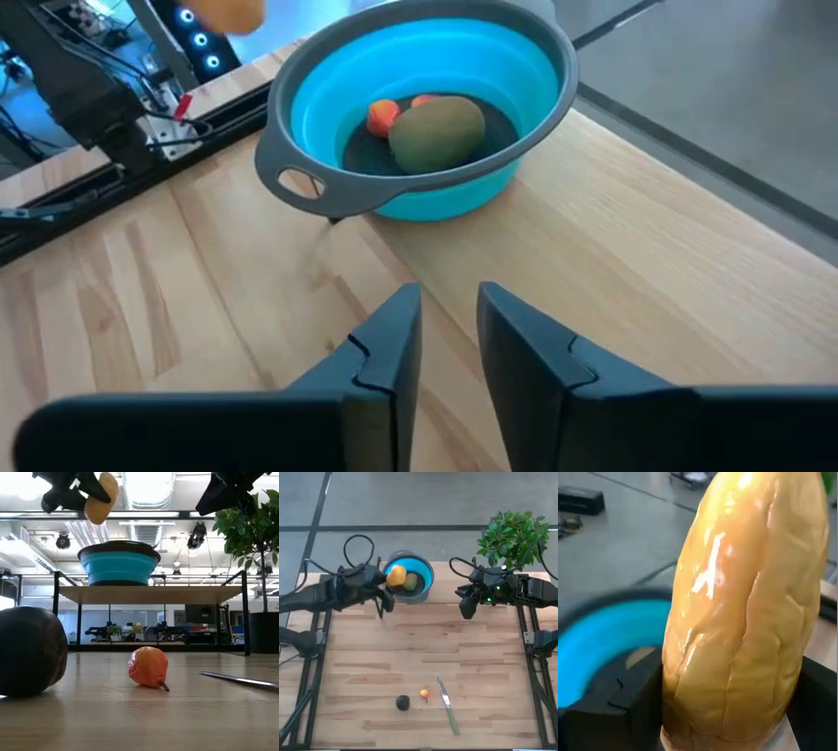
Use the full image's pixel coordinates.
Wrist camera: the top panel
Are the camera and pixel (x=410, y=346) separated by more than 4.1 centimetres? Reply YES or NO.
YES
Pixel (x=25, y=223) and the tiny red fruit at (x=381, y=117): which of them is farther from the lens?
pixel (x=25, y=223)
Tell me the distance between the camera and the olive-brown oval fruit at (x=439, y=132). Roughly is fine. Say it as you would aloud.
twenty-nine centimetres
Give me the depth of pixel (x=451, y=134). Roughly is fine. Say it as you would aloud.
twenty-nine centimetres
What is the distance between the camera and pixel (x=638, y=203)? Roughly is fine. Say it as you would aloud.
twenty-nine centimetres
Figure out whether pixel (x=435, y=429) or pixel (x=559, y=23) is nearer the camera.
pixel (x=435, y=429)
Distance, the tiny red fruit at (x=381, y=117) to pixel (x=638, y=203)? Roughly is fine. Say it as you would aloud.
twenty centimetres
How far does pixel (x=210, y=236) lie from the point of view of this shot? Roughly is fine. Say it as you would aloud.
fifty-three centimetres
